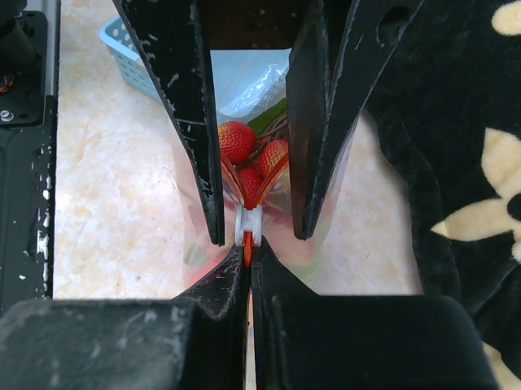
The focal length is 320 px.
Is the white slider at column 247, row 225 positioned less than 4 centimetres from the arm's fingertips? Yes
